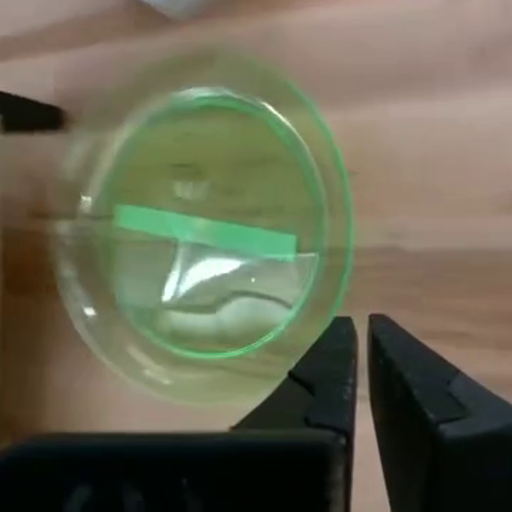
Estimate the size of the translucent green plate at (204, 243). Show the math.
Physical span ~ 16.8 cm
Edges: (178, 400), (234, 54)
Apparent span = sqrt((234 - 178)**2 + (400 - 54)**2) = 351 px
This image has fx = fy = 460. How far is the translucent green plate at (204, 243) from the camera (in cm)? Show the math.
Depth = focal length * physical span / apparent span = 460 * 16.8 / 351 = 22.0 cm
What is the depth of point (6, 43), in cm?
26.1
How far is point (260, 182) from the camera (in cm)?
20.9
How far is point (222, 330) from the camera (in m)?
0.22
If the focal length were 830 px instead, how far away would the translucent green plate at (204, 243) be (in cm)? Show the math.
Depth = focal length * physical span / apparent span = 830 * 16.8 / 351 = 39.7 cm
